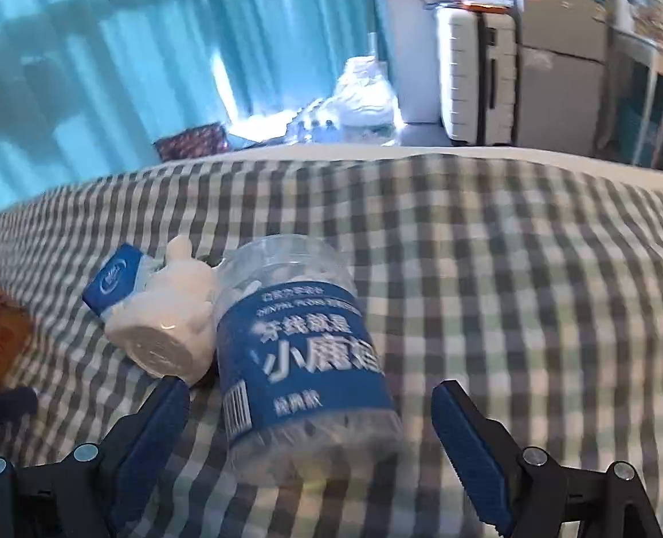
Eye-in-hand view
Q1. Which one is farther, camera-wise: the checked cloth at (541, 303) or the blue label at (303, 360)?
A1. checked cloth

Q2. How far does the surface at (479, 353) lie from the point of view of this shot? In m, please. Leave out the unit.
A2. 0.145

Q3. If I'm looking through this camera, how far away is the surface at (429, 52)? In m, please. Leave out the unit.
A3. 1.444

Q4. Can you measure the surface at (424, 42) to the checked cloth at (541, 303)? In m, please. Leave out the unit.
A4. 1.723

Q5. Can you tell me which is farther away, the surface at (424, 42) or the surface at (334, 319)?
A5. surface at (424, 42)

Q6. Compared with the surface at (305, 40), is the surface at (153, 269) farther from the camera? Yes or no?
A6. no

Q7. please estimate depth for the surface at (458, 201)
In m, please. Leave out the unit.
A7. 0.182

